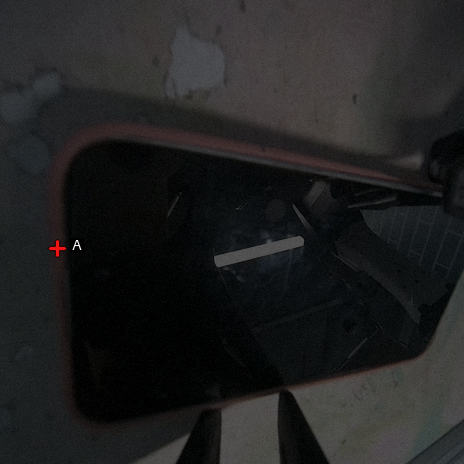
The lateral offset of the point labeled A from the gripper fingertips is 5 cm to the left.
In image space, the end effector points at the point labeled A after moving up.
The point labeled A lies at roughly 6 cm from the camera.
